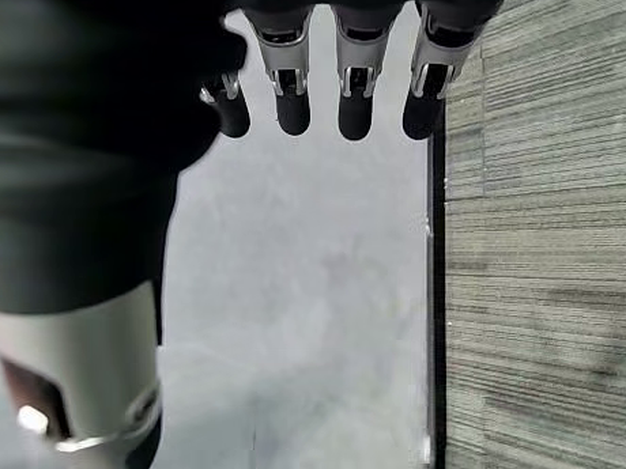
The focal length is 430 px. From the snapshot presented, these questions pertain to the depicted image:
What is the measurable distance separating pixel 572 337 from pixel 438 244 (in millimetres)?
246

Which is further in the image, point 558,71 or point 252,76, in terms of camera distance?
point 558,71

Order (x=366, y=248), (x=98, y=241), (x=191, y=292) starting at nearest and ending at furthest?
(x=98, y=241) < (x=191, y=292) < (x=366, y=248)

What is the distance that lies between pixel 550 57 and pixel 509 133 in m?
0.126

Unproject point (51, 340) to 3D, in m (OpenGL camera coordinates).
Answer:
(-0.052, -0.021, -0.087)

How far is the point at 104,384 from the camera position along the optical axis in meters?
0.099

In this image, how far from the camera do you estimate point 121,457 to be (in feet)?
0.382

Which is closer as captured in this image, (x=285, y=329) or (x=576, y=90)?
(x=285, y=329)

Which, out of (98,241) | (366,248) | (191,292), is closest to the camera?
(98,241)

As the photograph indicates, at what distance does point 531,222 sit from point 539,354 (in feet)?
0.675

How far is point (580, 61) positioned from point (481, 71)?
15.1 centimetres

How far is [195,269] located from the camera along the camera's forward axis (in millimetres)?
434

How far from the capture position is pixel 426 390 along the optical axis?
0.735 m

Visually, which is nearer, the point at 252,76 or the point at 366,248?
the point at 252,76

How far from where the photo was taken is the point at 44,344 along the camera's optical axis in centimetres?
8.7

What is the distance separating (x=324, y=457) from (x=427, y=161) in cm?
48.6

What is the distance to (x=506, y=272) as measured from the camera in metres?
0.699

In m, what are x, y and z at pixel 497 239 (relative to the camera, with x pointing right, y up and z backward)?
(0.307, -0.009, -0.712)

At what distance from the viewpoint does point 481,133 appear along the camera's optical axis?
2.413 ft

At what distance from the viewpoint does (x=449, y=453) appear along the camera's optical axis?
756 millimetres

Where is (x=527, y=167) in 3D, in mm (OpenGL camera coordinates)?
(343, 107, -683)

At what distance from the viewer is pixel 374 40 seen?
142 mm

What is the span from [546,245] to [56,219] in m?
0.715
